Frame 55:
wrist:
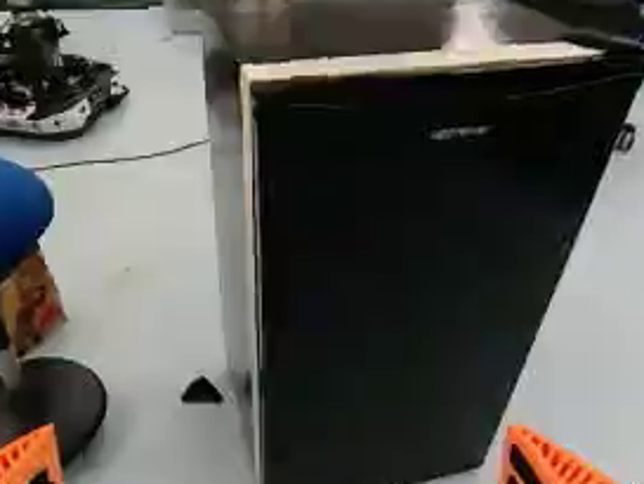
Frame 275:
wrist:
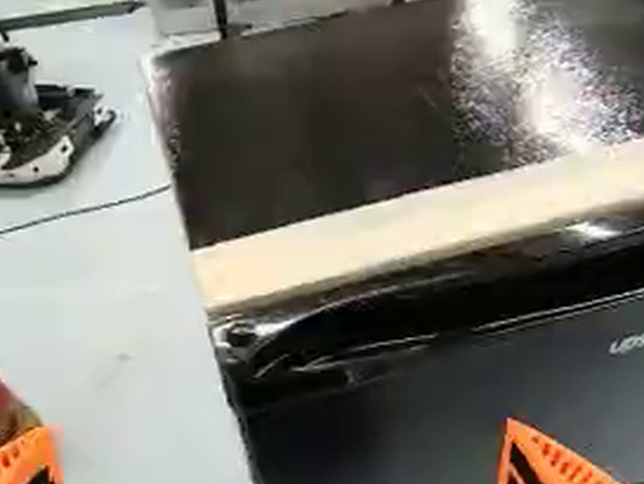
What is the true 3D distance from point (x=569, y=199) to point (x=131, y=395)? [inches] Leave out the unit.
43.1
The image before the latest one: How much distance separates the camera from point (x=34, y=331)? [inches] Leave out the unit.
51.2
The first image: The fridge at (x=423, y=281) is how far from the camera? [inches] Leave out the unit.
30.4
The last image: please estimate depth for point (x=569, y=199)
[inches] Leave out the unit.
12.1
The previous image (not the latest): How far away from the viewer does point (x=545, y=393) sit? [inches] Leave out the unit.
50.7
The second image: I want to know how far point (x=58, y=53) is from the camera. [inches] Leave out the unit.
128.7
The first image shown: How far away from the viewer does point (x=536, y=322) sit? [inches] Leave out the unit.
35.3
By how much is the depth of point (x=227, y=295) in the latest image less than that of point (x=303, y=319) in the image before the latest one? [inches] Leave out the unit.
19.1
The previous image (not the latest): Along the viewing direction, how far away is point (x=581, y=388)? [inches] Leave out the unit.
51.5
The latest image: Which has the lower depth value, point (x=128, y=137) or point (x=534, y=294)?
point (x=534, y=294)
